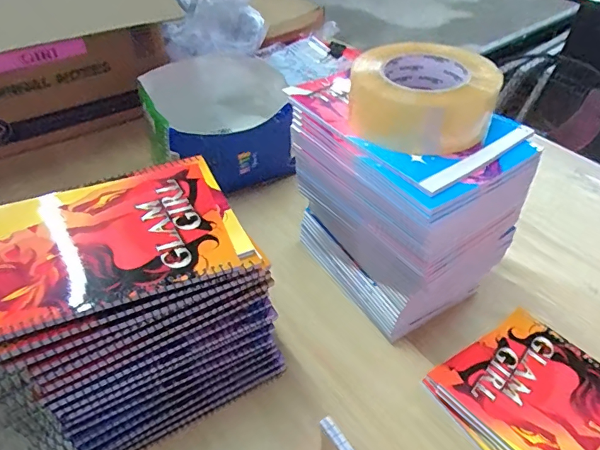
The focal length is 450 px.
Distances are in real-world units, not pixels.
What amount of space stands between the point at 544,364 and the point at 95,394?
0.437 metres

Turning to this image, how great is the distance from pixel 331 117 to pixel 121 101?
55.9 cm

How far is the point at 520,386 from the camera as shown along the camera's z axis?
1.498 feet

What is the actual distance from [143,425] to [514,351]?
38.6cm

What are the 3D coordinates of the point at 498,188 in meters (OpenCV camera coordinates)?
(0.176, -0.032, 0.400)

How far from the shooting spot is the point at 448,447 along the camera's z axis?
1.436ft

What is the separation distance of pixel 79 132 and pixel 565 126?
105.2cm

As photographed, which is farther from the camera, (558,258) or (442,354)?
(558,258)

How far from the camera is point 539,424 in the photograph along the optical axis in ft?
1.406

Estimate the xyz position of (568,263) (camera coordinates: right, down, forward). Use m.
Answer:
(0.355, 0.051, 0.598)

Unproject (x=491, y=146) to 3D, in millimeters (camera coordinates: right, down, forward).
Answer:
(176, -72, 413)

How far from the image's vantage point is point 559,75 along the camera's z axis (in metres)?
2.195

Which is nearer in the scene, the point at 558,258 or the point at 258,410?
the point at 258,410

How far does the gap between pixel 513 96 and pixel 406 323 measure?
2.288m

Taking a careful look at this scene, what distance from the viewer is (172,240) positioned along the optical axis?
368mm

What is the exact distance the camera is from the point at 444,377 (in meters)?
0.470

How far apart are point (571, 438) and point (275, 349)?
0.289 m

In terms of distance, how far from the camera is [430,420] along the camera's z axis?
0.457m

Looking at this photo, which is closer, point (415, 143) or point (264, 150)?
point (415, 143)

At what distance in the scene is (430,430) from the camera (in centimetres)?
45.1

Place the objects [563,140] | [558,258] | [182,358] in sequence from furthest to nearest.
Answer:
[563,140] > [558,258] > [182,358]

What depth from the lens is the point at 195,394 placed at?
1.432ft

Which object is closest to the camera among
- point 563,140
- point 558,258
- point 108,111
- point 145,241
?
point 145,241
